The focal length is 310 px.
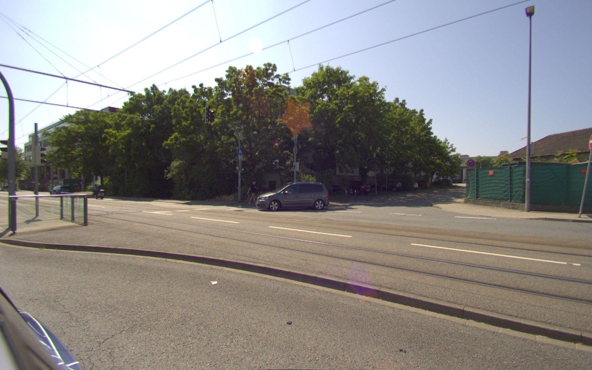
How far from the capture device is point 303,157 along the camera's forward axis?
27281 mm

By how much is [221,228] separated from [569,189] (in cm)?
1554

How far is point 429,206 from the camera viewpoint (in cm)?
2025

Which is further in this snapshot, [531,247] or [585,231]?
[585,231]

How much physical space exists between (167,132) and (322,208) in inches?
1043

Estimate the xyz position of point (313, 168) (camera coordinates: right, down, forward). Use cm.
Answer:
(206, -142, 2849)

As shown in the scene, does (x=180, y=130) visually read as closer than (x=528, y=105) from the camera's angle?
No

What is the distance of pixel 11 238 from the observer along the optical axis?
342 inches

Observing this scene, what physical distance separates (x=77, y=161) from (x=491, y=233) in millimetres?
51239

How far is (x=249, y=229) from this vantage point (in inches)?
379

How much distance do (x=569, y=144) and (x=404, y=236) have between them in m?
37.2

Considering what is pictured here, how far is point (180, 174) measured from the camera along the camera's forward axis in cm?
2955

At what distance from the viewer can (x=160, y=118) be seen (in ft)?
116

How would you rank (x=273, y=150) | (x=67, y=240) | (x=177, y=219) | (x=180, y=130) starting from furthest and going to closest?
(x=180, y=130) > (x=273, y=150) > (x=177, y=219) > (x=67, y=240)

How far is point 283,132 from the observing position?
2363 centimetres

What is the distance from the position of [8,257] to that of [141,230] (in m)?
3.27

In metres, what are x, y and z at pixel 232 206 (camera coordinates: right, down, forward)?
(-4.24, 1.59, 22.31)

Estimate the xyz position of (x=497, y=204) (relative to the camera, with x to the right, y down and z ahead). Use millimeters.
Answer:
(11267, 1096, 16848)

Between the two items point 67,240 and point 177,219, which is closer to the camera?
point 67,240

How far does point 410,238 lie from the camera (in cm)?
788

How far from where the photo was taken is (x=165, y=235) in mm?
8560

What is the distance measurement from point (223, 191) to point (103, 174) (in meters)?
23.1

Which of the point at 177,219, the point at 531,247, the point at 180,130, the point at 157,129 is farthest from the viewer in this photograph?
the point at 157,129
